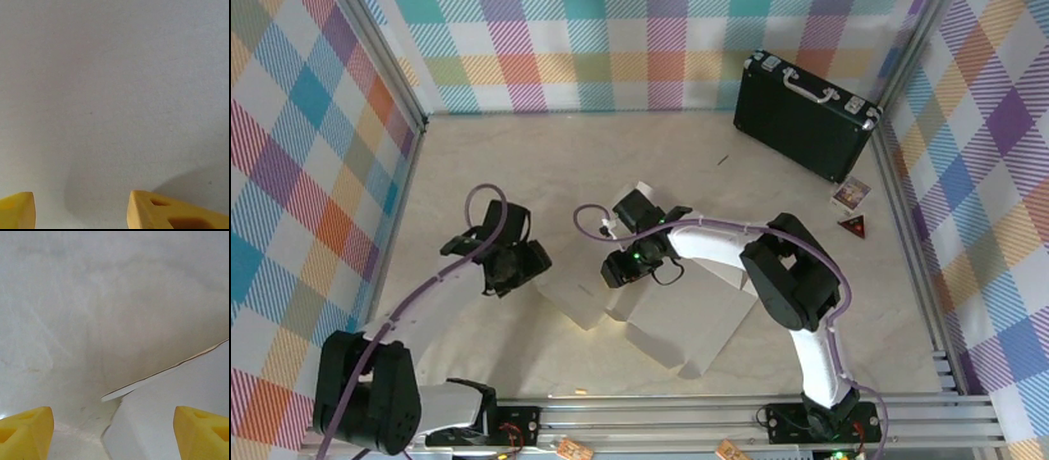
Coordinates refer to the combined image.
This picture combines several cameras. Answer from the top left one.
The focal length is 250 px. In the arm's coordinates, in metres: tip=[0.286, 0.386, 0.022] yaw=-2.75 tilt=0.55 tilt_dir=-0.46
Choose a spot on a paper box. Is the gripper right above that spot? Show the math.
Paper box: pixel (118, 85)
Going straight down, the gripper lands at: (91, 195)
Offset right in the image ~ 0.012 m
Offset up in the image ~ 0.045 m
Image right, in the arm's axes = (cos(yaw), sin(yaw)) = (cos(-2.75), sin(-2.75)) = (-0.924, -0.382)
Image up, in the arm's axes = (-sin(yaw), cos(yaw)) = (0.382, -0.924)
Move = offset right * image right + offset up * image up = 0.012 * (-0.924, -0.382) + 0.045 * (0.382, -0.924) = (0.006, -0.046) m
Target = tip + move = (0.286, 0.386) + (0.006, -0.046) = (0.292, 0.340) m
Distance to move = sqrt(0.006**2 + (-0.046)**2) = 0.046 m
Lined up (within 0.02 m)? 0.046 >= 0.02, so no
